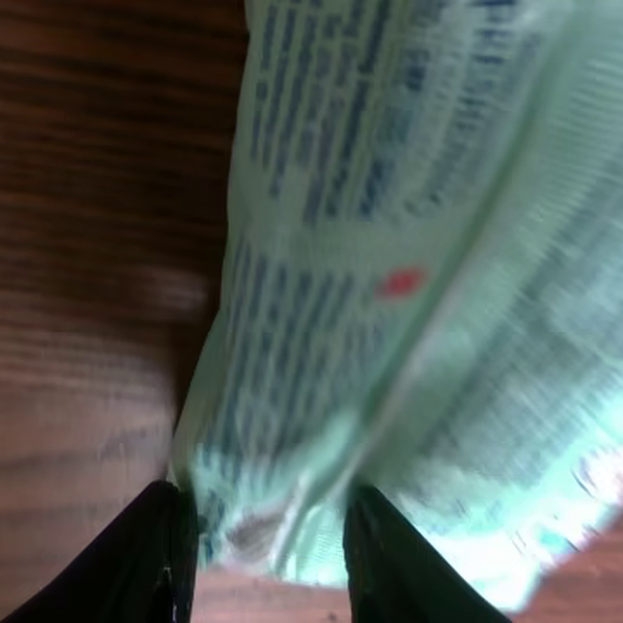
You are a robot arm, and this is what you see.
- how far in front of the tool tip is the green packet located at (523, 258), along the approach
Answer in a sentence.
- The along-axis distance from the fingertips to the green packet located at (523, 258) works out to 0.4 inches.
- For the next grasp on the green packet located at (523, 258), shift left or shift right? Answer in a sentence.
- The green packet located at (523, 258) lies to the gripper's right.
